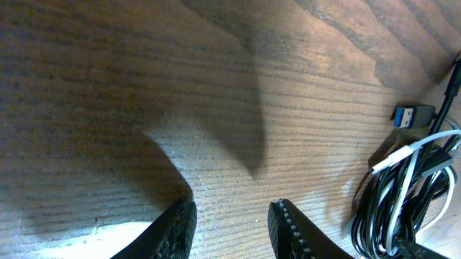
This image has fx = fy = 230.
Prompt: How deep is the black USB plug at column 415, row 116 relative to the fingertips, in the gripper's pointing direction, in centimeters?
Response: 6.7 cm.

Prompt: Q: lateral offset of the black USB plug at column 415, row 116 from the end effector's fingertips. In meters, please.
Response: 0.119 m right.

